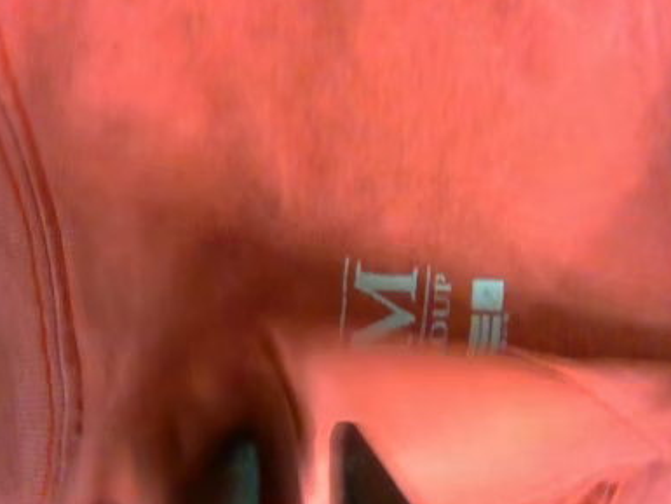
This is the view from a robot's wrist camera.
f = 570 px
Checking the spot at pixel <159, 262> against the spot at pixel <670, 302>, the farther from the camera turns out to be the spot at pixel <670, 302>.
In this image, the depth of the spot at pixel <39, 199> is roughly 12.6 cm.
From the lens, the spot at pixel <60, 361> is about 12.6 cm away.
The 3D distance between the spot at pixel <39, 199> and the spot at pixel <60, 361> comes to 3.8 cm.
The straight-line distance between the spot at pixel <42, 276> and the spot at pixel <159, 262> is 2.6 cm.
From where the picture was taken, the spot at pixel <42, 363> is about 12.5 cm away.
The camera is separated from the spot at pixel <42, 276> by 12.6 cm.
